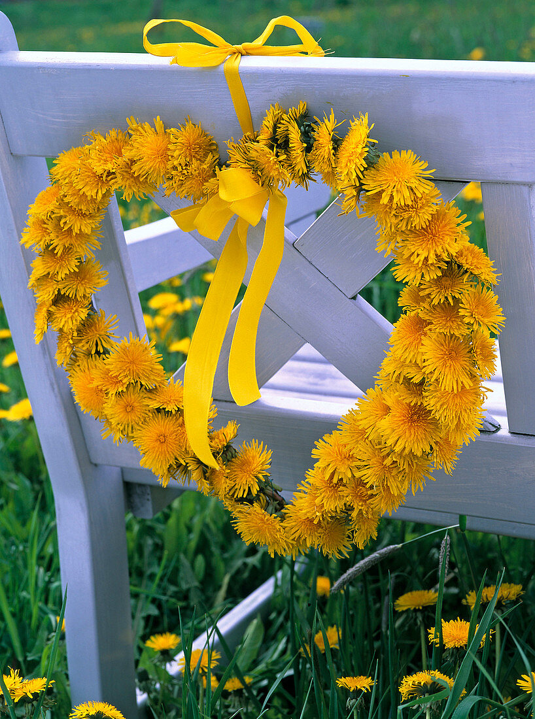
**Question:** depth from camera for the yellow dandelion flower @ (352, 159)
Answer in mm. Roughly is fine. Write numbers in words.
**Answer:** Five hundred seventy-four millimetres.

**Question:** what is distance of the dandelion heart wreath @ (406, 375) to the camera
Answer in mm. Roughly is fine. Write numbers in words.
**Answer:** Six hundred eight millimetres.

**Question:** What's the distance from my viewpoint to the yellow ribbon streamer @ (215, 223)? Answer in mm. Roughly is fine. Write numbers in words.
**Answer:** Six hundred forty-three millimetres.

**Question:** At what distance from the camera does pixel (356, 70) appear? Answer in mm. Roughly is fine. Write numbers in words.
**Answer:** Five hundred eighty millimetres.

**Question:** depth from camera for pixel (443, 309)
Answer in mm. Roughly is fine. Write numbers in words.
**Answer:** Five hundred ninety-five millimetres.

